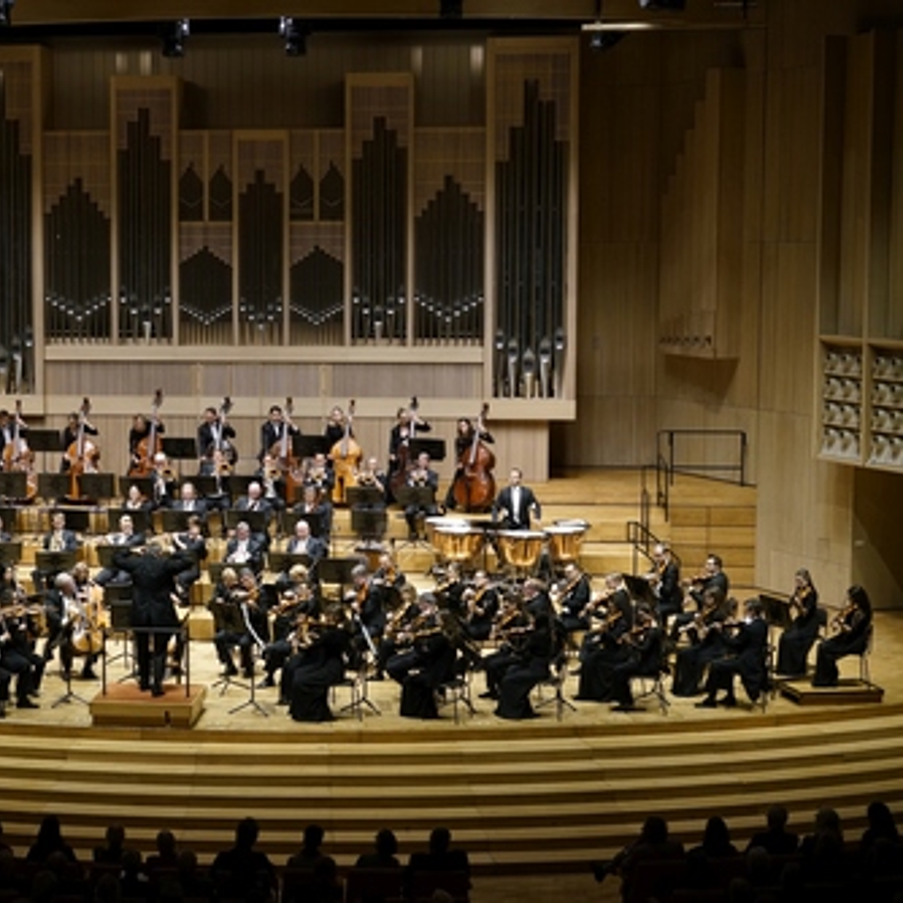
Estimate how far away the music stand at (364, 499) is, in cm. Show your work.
Edges: (346, 497), (386, 497)
Actual size ≈ 33.7 cm
Size in the image = 386 − 346 = 40 px
Focal length ≈ 2010 px
Distance = focal length × actual size / size in the image = 2010 × 33.7 / 40 = 1693.4 cm
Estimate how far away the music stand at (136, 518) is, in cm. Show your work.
Edges: (107, 519), (152, 523)
Actual size ≈ 38.3 cm
Size in the image = √((152 − 107)² + (523 − 519)²) = 45 px
Distance = focal length × actual size / size in the image = 2010 × 38.3 / 45 = 1710.7 cm
